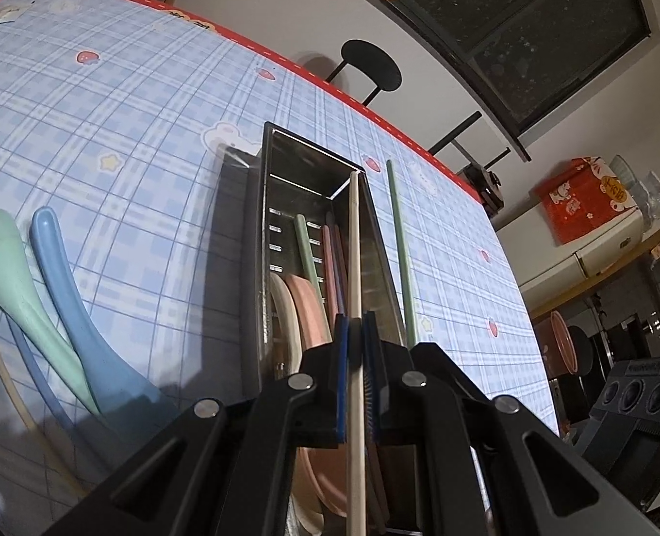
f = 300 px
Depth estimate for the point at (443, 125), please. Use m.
1.259 metres from the camera.

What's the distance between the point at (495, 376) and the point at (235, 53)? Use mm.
Straight line: 519 millimetres.

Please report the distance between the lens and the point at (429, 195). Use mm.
Roughly 431 millimetres from the viewpoint.

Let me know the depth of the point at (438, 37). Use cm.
Roughly 94.8 centimetres.

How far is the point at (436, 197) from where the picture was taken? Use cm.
44.6 centimetres.

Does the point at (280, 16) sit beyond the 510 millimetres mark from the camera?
yes

